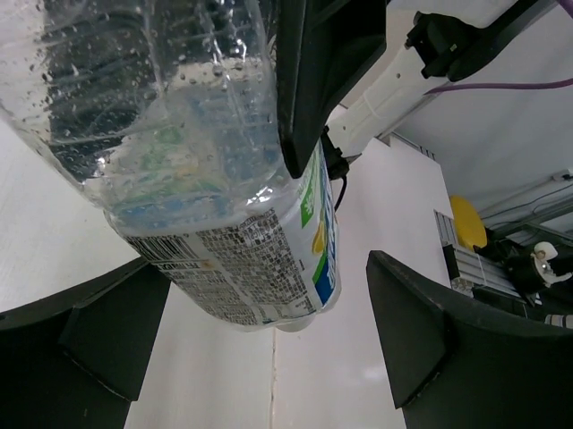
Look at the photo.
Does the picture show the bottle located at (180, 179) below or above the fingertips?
The bottle located at (180, 179) appears above the fingertips in the picture.

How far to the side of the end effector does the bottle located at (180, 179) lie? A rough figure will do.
Probably 2 centimetres to the left.

